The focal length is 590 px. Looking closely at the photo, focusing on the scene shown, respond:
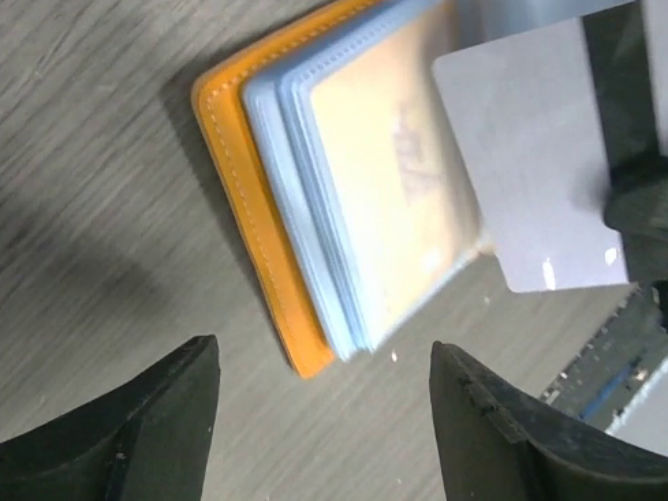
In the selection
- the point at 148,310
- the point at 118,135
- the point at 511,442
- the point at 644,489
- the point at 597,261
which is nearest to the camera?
the point at 644,489

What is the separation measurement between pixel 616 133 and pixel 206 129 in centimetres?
10.0

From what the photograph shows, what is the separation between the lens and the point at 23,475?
0.059 metres

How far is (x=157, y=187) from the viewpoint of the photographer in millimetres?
138

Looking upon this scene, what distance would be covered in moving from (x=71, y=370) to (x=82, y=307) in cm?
1.8

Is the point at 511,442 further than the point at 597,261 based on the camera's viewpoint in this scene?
No

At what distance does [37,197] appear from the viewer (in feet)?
0.405

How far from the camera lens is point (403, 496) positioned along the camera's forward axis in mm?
274

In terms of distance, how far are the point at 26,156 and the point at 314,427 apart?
0.136 meters

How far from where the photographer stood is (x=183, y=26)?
4.99 inches

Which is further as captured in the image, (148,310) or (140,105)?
(148,310)

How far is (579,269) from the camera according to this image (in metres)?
0.178

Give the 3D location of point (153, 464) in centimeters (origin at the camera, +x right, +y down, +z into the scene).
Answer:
(-2.9, 3.4, 9.3)

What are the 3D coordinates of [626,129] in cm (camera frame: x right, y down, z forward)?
(7.3, -3.0, 14.8)

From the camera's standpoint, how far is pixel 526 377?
0.297m

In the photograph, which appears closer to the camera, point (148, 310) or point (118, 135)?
point (118, 135)

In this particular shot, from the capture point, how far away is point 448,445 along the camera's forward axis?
12.2 cm

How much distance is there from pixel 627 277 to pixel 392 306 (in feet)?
0.228

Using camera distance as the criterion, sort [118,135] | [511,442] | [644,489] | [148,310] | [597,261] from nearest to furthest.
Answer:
[644,489]
[511,442]
[118,135]
[148,310]
[597,261]

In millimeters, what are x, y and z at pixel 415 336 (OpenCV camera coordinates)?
(31, 33, 225)

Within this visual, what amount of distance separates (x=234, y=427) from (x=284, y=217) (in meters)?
0.077

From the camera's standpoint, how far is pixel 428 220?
18.1cm
